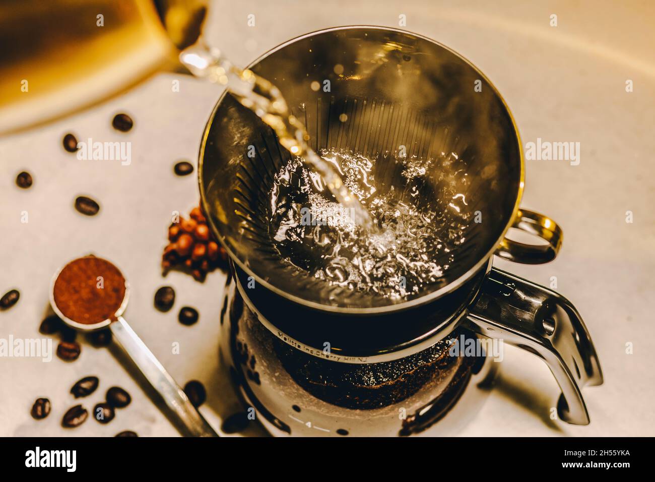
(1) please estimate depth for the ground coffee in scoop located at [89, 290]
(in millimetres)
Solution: Approximately 492 millimetres
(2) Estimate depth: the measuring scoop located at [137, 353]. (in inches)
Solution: Approximately 19.0 inches
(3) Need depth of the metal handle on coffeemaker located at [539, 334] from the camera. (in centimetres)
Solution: Approximately 38.2 centimetres
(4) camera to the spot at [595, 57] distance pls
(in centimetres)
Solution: Approximately 56.0 centimetres
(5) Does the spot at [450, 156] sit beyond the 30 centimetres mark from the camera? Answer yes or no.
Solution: Yes
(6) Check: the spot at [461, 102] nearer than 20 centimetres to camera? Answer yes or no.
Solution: No
